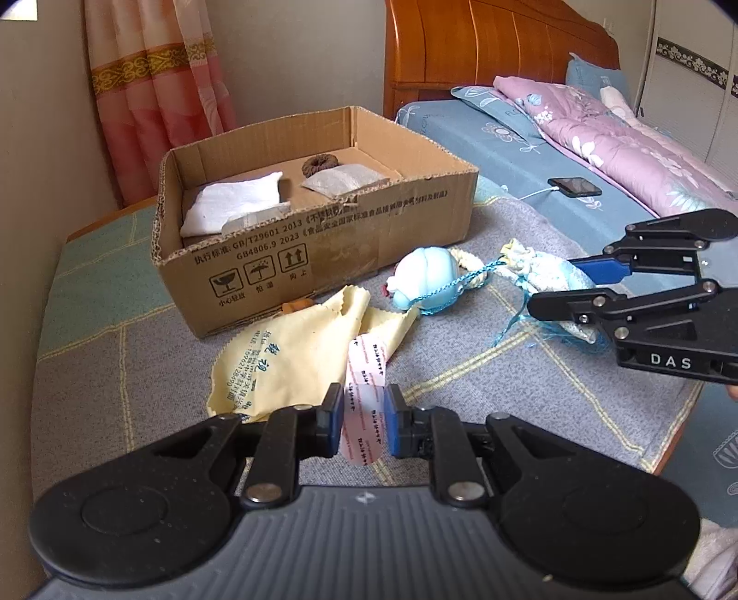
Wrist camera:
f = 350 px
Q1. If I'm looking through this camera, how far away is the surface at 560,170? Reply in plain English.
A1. Measured from the camera, the surface at 560,170 is 0.756 m away.

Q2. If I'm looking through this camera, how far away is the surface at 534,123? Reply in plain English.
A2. Measured from the camera, the surface at 534,123 is 0.895 m away.

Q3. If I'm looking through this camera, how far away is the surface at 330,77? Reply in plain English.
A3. Measured from the camera, the surface at 330,77 is 1.085 m away.

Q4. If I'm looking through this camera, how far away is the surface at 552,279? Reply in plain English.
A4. Measured from the camera, the surface at 552,279 is 0.189 m away.

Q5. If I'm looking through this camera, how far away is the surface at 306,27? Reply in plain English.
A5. Measured from the camera, the surface at 306,27 is 0.901 m away.

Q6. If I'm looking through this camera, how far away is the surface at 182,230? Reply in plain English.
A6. Measured from the camera, the surface at 182,230 is 0.290 m away.

